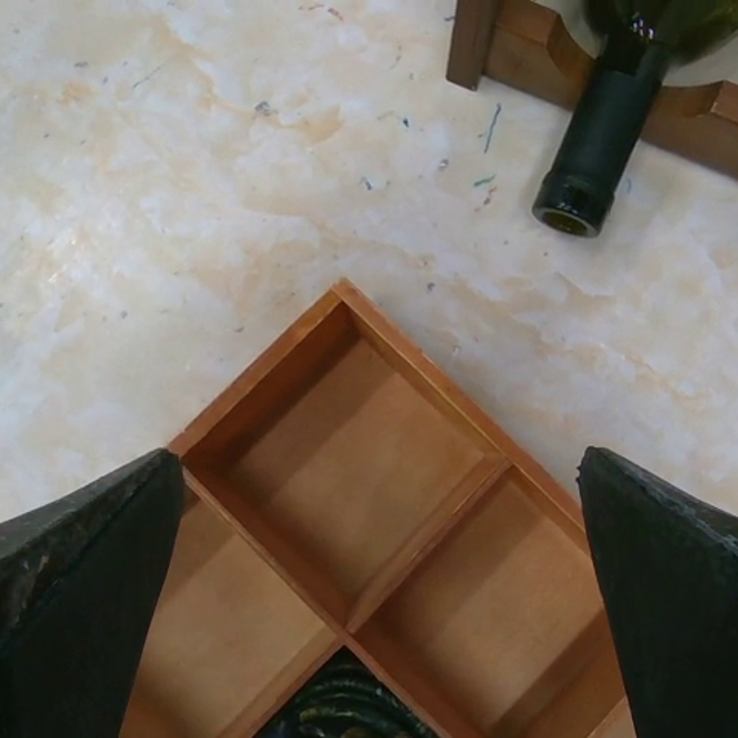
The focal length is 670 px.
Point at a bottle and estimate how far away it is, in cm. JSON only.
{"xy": [663, 31], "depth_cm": 25.2}
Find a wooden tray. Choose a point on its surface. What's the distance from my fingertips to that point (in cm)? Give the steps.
Where the fingertips would meet: at (381, 465), depth: about 14.9 cm
Wooden tray: at (382, 541), depth: about 27.2 cm
Ahead = object depth - fingertip depth = 27.2 - 14.9 = 12.3 cm
Right of the fingertips: about -0.3 cm
Down from the fingertips: about 4.8 cm
Straight-line distance = sqrt(ahead^2 + right^2 + down^2) = sqrt(12.3^2 + (-0.3)^2 + 4.8^2) = 13.2 cm
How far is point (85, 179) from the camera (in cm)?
29.2
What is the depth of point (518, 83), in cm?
29.4
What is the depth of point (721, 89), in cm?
25.6
